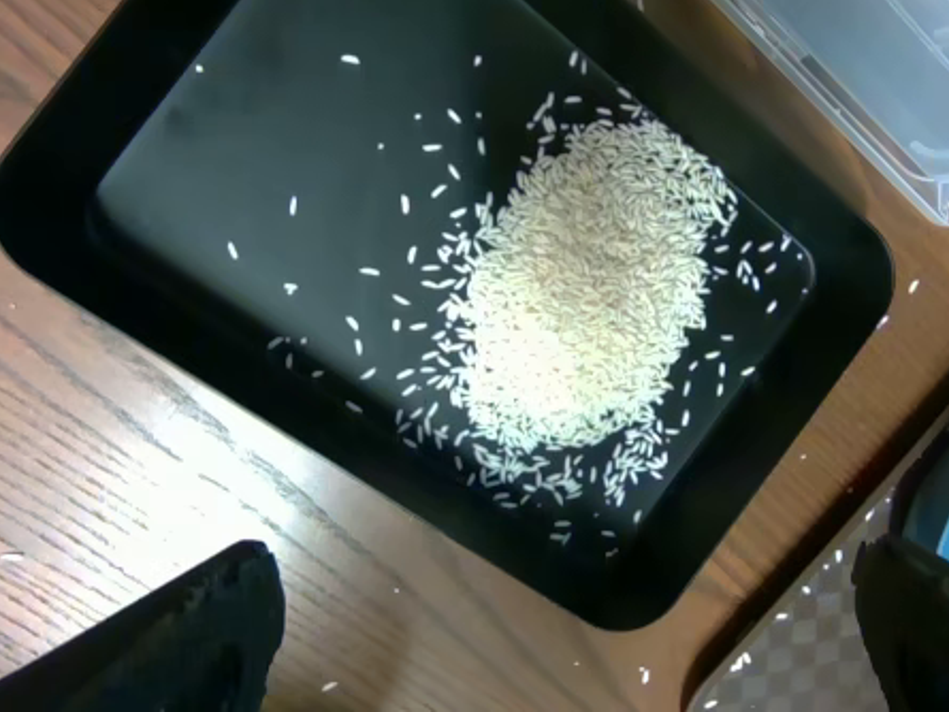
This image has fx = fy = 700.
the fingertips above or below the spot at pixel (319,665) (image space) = above
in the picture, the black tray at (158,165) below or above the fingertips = above
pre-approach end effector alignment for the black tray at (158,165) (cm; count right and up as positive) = [-14.4, 1.7]
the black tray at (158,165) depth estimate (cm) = 24.5
